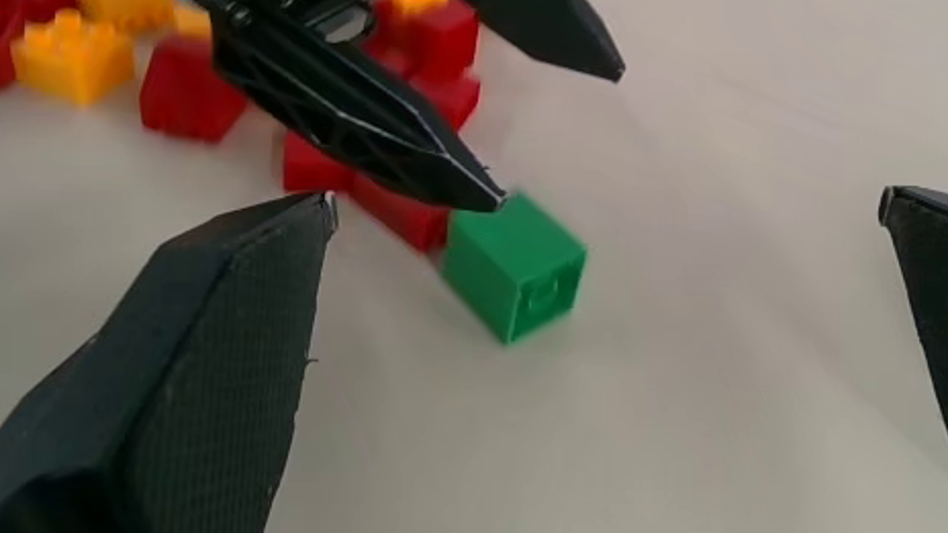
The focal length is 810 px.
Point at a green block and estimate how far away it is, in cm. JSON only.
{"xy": [511, 260], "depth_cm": 26.2}
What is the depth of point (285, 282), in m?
0.086
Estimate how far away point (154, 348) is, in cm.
6.3
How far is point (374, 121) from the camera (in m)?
0.189
